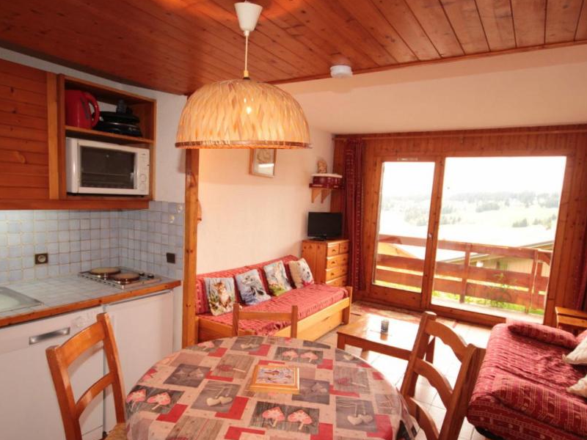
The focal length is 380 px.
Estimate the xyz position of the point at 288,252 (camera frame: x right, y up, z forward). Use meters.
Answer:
(-0.07, -0.44, 5.03)

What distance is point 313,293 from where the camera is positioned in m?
4.23

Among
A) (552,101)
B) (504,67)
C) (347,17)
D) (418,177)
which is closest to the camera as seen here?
(347,17)

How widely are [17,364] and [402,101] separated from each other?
3530 mm

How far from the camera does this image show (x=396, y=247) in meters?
5.58

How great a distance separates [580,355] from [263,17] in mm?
2947

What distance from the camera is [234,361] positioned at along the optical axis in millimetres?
1621

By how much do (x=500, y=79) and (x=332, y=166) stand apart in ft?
10.4

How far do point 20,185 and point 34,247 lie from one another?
55cm

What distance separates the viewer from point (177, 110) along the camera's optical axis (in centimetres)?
268

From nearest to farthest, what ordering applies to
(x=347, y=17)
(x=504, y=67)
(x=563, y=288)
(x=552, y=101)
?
(x=347, y=17) < (x=504, y=67) < (x=552, y=101) < (x=563, y=288)

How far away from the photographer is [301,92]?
3.36m

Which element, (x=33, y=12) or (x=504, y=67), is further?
(x=504, y=67)

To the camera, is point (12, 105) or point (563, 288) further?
point (563, 288)

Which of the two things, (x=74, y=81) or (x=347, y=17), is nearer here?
(x=347, y=17)

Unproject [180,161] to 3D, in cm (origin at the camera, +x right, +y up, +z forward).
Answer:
(-82, 42, 268)

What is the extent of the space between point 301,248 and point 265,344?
137 inches

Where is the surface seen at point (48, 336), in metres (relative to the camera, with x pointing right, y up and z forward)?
(-1.30, -0.62, 1.91)

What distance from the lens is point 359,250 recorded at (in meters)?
5.60

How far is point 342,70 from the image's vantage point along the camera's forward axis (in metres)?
2.08

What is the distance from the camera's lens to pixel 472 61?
2333 mm

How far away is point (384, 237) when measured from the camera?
5648mm

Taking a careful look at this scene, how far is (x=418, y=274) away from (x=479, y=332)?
42.7 inches
